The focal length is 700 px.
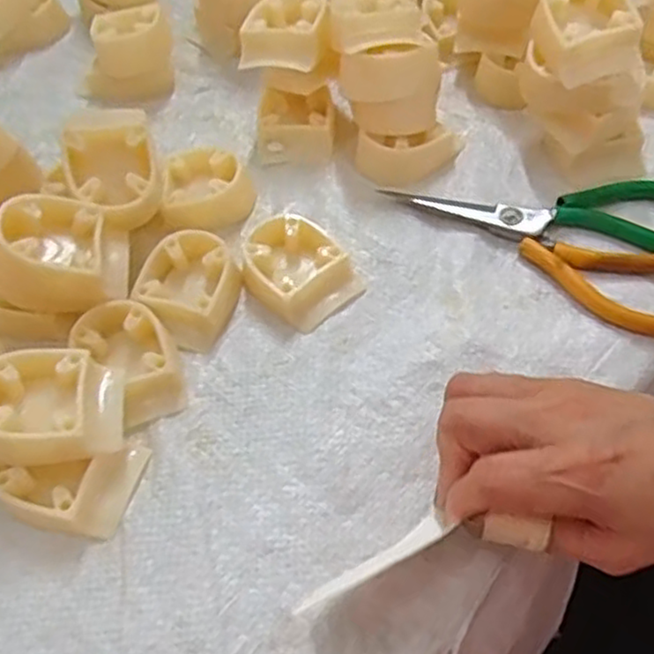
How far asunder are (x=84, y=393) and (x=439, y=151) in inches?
9.47

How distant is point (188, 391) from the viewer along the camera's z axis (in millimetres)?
345

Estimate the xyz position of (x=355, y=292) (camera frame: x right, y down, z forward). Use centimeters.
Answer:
(1.5, -1.8, 37.7)

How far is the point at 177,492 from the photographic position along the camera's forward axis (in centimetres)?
31.2

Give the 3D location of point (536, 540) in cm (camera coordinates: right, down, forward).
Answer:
(8.0, 8.2, 26.3)

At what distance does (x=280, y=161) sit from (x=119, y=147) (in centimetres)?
10.0

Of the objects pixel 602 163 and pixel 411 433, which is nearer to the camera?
pixel 411 433

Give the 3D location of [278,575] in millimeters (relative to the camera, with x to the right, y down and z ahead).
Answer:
(-20, 103, 288)

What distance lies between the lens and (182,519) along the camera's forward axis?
304 millimetres

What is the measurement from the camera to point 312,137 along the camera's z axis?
1.430 feet

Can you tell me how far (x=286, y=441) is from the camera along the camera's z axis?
1.070ft

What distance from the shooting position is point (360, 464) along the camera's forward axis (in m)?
0.316

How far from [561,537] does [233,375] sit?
6.76 inches

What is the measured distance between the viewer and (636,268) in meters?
0.370

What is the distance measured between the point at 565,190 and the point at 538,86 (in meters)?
0.060

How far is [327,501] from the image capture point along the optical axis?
30.6 cm

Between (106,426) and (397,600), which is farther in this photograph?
(106,426)

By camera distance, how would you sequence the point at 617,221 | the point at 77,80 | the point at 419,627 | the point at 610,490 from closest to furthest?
the point at 610,490, the point at 419,627, the point at 617,221, the point at 77,80

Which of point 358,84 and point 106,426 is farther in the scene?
point 358,84

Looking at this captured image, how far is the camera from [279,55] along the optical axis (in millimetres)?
414

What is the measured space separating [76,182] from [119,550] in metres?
0.189

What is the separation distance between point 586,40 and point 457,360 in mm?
181

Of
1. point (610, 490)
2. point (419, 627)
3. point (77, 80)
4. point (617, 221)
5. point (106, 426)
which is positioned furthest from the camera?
point (77, 80)
